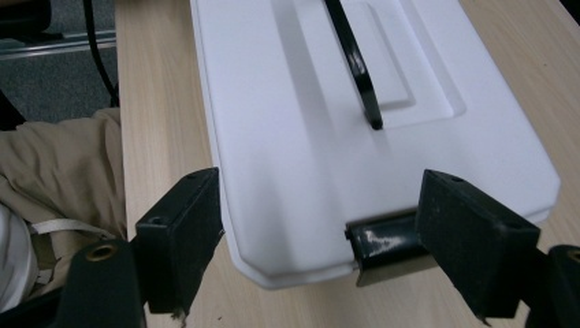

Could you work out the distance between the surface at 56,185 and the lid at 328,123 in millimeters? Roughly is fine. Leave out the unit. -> 358
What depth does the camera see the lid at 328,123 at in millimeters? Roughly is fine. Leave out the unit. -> 161
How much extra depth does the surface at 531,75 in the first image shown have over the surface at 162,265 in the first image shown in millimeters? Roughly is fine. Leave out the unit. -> 300
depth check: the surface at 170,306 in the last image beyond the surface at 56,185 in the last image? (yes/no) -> no
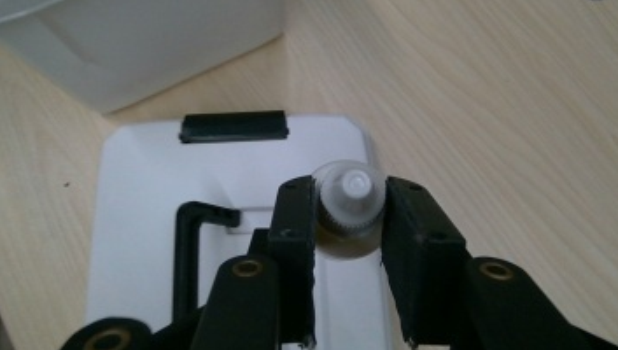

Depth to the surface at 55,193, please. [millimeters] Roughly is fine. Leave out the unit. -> 261
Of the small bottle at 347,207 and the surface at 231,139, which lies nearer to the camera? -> small bottle at 347,207
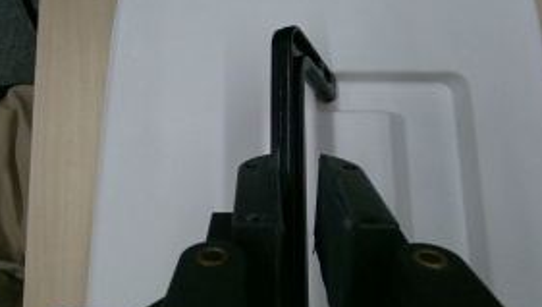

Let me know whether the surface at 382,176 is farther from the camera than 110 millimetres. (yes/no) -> yes
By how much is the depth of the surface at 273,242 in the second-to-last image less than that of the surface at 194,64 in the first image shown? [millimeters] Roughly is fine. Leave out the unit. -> 268
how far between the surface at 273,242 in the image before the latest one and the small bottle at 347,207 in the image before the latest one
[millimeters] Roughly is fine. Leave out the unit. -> 27
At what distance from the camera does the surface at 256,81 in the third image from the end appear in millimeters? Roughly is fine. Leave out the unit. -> 170
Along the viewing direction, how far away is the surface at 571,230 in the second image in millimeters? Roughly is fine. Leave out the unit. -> 269
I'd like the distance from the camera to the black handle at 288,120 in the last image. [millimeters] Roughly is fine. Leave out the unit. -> 106
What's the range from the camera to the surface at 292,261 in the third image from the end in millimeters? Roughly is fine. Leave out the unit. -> 134
